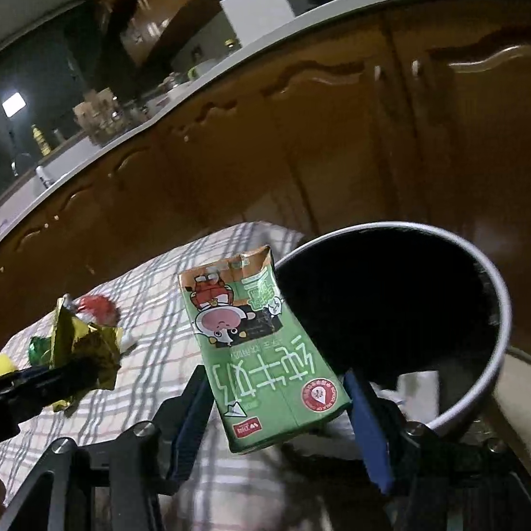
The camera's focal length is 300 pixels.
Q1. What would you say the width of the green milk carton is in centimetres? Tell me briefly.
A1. Side to side, the width of the green milk carton is about 4.1 cm.

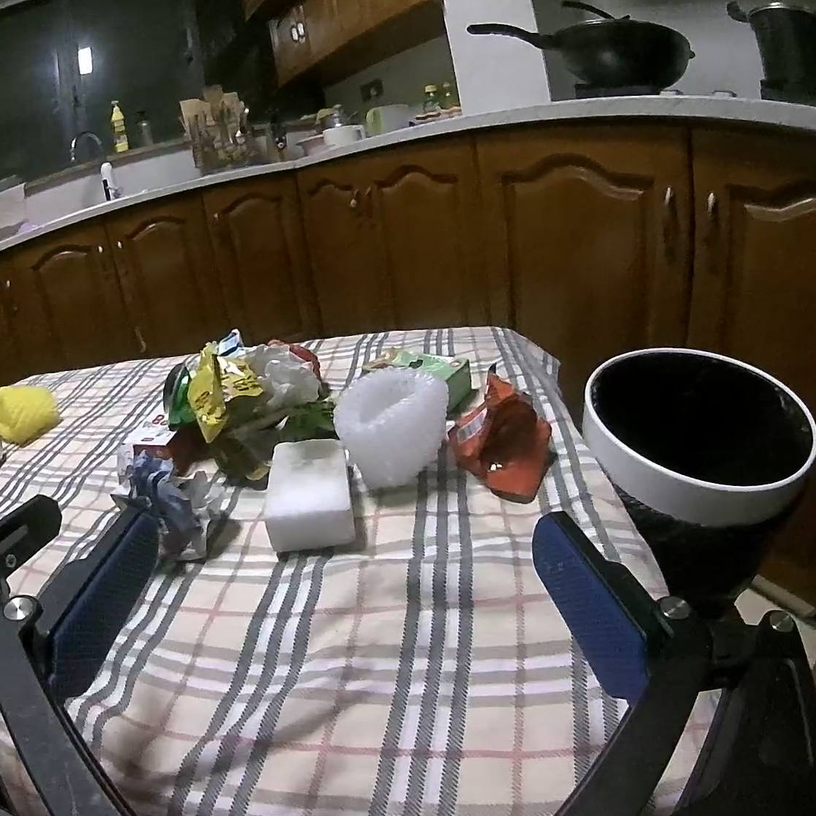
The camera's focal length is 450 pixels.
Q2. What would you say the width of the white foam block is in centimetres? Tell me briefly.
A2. Side to side, the width of the white foam block is about 4.9 cm.

